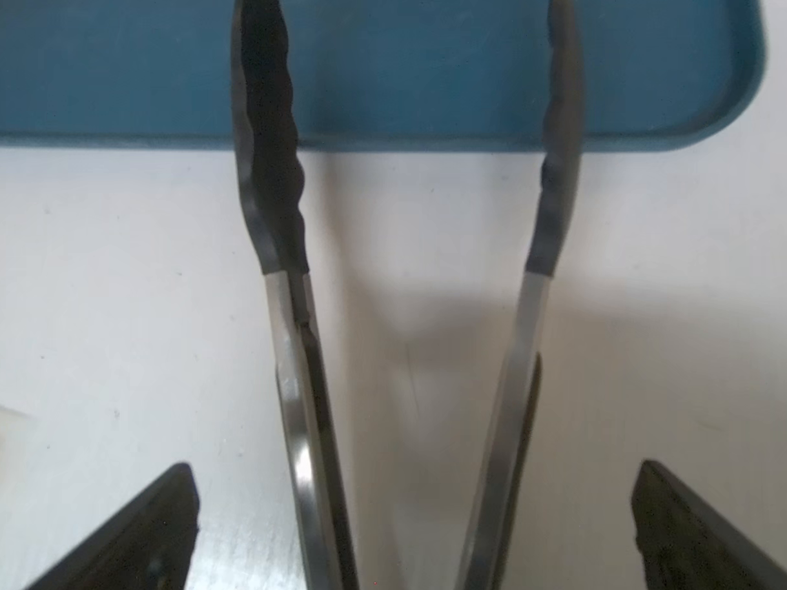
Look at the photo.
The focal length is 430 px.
distance, fingertips to the blue tray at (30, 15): 24 centimeters
